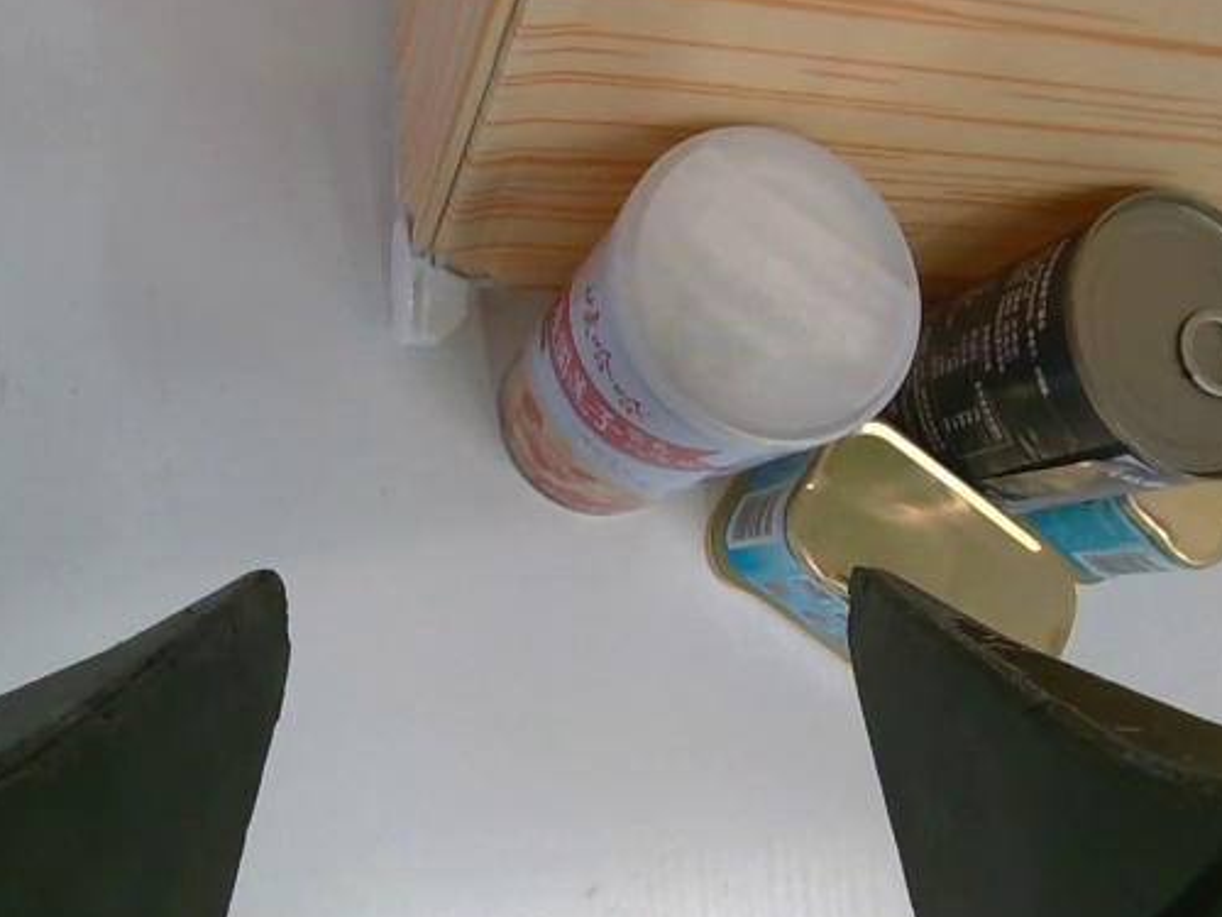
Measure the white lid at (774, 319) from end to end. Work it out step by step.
True span ≈ 6.4 cm
Endpoints: (719, 131), (811, 443)
Span in the image = √((811 - 719)² + (443 - 131)²) = 325 px
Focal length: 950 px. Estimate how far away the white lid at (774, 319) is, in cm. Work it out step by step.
Distance from the camera = focal length · true span / span in the image = 950 · 6.4 / 325 = 18.7 cm
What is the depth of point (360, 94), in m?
0.29
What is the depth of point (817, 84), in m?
0.18
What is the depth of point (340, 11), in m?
0.30
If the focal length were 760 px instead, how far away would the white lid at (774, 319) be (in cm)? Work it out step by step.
Distance from the camera = focal length · true span / span in the image = 760 · 6.4 / 325 = 15.0 cm
